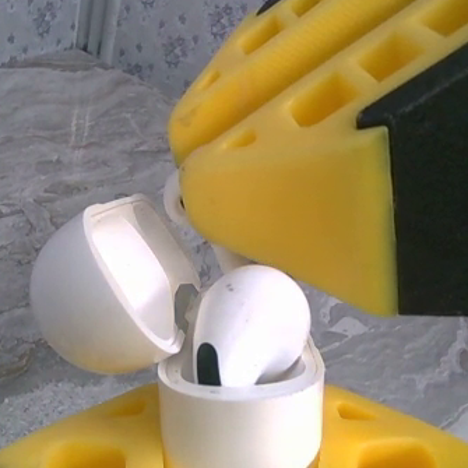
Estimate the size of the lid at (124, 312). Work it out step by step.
Physical span ~ 1.9 cm
Endpoints: (78, 219), (150, 363)
Span in the image = sqrt((150 - 78)**2 + (363 - 219)**2) = 161 px
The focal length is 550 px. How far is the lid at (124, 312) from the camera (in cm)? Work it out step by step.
Distance = focal length * physical span / span in the image = 550 * 1.9 / 161 = 6.5 cm
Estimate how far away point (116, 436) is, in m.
0.069
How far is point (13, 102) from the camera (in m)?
0.599
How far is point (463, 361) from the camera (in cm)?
46.0
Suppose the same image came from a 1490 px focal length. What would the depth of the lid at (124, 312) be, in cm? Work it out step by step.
Distance = focal length * physical span / span in the image = 1490 * 1.9 / 161 = 17.6 cm
